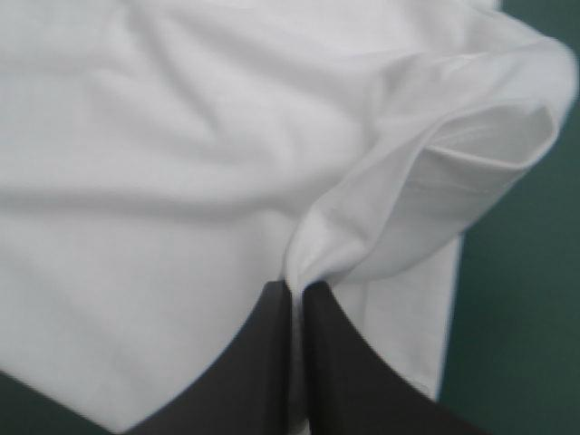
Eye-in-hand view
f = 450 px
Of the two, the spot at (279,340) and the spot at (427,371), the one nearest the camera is the spot at (279,340).
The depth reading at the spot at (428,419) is 2.4 inches.
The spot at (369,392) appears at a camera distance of 2.8 inches.
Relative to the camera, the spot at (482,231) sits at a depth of 7.7 inches.
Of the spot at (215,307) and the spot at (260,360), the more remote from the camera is the spot at (215,307).
